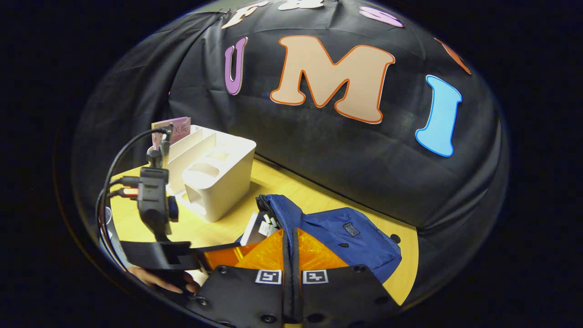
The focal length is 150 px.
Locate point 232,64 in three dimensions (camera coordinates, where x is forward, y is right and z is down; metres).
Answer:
(0.413, -0.245, -0.481)

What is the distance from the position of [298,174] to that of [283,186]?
9.6 centimetres

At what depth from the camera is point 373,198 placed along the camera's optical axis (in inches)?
18.43

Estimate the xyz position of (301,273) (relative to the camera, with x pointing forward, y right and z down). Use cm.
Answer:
(6.5, 0.5, 7.2)

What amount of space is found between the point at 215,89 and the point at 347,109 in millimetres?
578

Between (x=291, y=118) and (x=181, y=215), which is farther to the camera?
(x=291, y=118)

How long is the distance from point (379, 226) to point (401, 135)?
36.4cm

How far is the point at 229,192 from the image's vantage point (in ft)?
1.18

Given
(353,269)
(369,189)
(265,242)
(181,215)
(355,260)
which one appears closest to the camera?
(353,269)

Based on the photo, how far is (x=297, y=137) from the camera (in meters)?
0.51

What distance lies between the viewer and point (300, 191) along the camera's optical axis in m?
0.53

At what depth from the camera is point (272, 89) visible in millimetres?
439

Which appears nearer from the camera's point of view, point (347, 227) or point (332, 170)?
point (347, 227)

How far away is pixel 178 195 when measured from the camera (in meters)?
0.37

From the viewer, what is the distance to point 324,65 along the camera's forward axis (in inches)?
12.56

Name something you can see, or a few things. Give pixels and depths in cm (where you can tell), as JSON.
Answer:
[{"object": "pink book", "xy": [175, 130]}, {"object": "white bookshelf", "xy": [218, 177], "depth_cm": 29.7}]

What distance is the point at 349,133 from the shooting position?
40.7cm

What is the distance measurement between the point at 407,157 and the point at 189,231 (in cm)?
67.0
